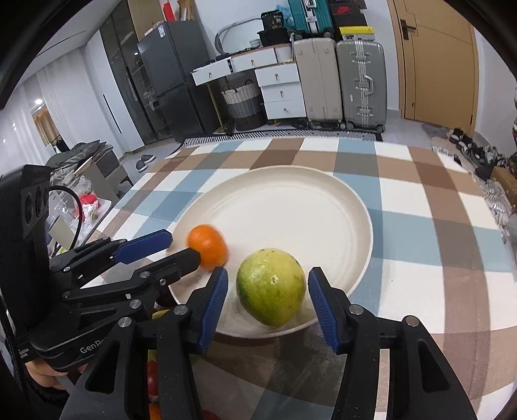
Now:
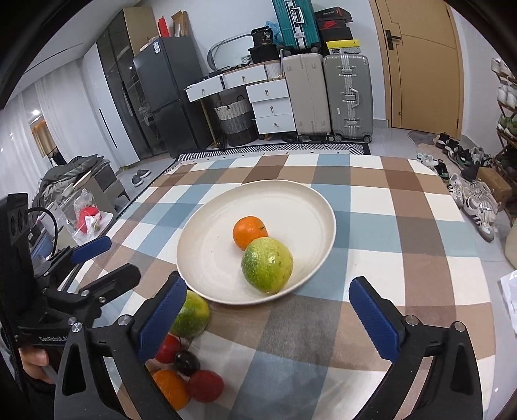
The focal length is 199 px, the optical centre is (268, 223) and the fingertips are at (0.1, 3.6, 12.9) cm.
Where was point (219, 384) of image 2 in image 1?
out of view
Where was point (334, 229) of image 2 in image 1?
[370, 233]
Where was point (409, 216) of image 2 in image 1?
[447, 219]
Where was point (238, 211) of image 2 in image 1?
[245, 203]
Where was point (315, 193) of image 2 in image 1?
[341, 184]
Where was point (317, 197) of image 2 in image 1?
[344, 190]
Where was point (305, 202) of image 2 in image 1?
[328, 195]
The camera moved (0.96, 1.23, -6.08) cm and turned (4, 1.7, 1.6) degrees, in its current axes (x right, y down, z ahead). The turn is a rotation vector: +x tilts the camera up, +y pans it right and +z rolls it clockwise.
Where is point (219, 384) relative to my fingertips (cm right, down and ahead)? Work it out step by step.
Same point in image 1: out of view, so can't triangulate
Estimated depth ~ 13.0 cm
Right of the camera ~ -4.3 cm
Down from the camera ~ 14.4 cm
From the fingertips = (right, down, depth) - fingertips = (-4.3, 14.4, 13.0) - (0.1, 3.6, 12.9) = (-4.4, 10.8, 0.1) cm
If I closed now, would that point be between the fingertips? no
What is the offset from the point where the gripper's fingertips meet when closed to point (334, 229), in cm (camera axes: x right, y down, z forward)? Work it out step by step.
Same point in image 1: (370, 233)
Lens distortion: too large to triangulate
Estimated depth ~ 22.0 cm
Right of the camera ~ 7.7 cm
Down from the camera ~ 0.7 cm
From the fingertips = (right, down, depth) - fingertips = (7.7, 0.7, 22.0) - (0.1, 3.6, 12.9) = (7.6, -2.9, 9.1) cm
If I closed now, would that point be between the fingertips? no
